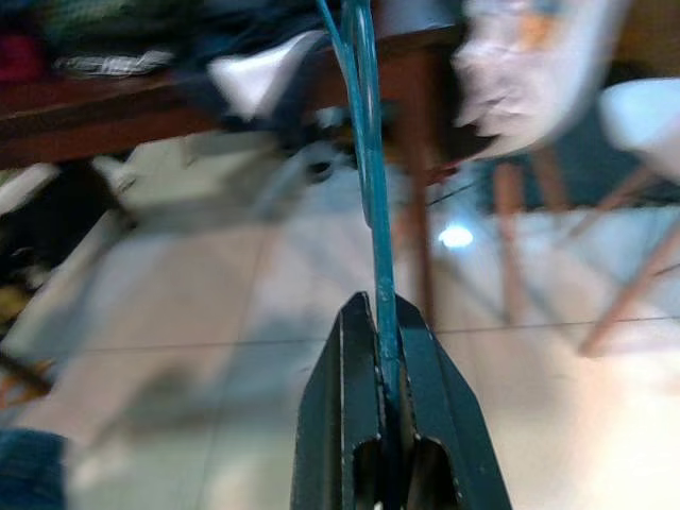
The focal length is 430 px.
Operator: How far off is the point at column 486, row 352 from whoever took this picture in meters? A rough figure will do. Answer in JSON.
Robot: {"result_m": 0.95}
Operator: Can you see whether the point at column 468, row 402 or the point at column 116, row 473 is farther from the camera? Answer in JSON.
Robot: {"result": "point at column 116, row 473"}
Operator: quick q: the point at column 317, row 445 farther from cam than the point at column 256, row 464? Answer in JSON.
Robot: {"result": false}
Operator: Is the point at column 164, row 471 farther from the camera than the point at column 469, row 395? Answer in JSON.
Robot: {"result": true}
Operator: For the log: distance between the point at column 469, row 395 and the point at column 256, row 464 in meters? A rough figure will do. Answer in JSON.
Robot: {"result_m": 0.91}
